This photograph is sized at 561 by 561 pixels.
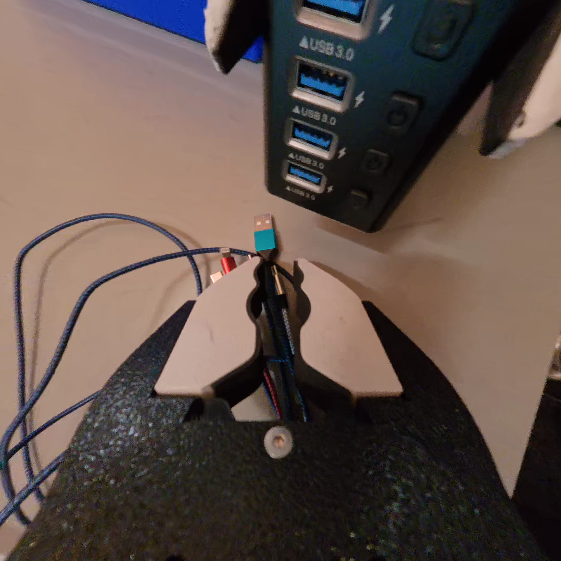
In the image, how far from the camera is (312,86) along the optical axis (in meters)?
0.06

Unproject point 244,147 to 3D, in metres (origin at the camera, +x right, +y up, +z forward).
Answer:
(-0.026, 0.096, 0.171)

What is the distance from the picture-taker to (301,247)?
16.0cm

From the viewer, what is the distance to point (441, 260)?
0.487ft

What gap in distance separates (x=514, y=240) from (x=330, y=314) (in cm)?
14.2

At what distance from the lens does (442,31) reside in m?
0.04

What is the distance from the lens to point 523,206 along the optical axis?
0.15 metres

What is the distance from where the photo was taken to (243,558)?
0.04 m

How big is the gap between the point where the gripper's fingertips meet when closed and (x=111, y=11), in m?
0.26

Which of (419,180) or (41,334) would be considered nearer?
(419,180)

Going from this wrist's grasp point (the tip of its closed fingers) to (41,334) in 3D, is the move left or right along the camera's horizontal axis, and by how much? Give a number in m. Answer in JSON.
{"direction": "left", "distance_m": 0.177}

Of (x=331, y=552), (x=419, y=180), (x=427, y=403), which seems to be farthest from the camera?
(x=419, y=180)

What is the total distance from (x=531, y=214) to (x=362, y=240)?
0.10m

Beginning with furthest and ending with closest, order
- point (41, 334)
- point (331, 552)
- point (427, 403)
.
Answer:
point (41, 334), point (427, 403), point (331, 552)

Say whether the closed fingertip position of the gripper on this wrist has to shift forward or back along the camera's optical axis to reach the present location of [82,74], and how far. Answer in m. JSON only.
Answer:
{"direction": "forward", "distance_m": 0.048}

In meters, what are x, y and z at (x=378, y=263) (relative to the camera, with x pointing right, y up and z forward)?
(0.064, 0.011, 0.153)

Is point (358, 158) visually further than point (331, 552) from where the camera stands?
Yes

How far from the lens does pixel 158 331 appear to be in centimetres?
8.0

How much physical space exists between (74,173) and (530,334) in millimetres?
333

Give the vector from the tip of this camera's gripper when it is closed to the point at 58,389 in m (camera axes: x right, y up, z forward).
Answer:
(-0.159, -0.089, 0.026)

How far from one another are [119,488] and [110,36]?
300 mm

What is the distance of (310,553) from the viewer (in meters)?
0.04

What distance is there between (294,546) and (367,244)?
146 mm

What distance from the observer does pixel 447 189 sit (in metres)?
0.15

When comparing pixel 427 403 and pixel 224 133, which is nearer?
pixel 427 403

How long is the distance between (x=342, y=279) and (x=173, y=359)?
0.11 m

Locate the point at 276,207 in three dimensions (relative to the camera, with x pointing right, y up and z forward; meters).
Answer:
(-0.003, 0.051, 0.164)
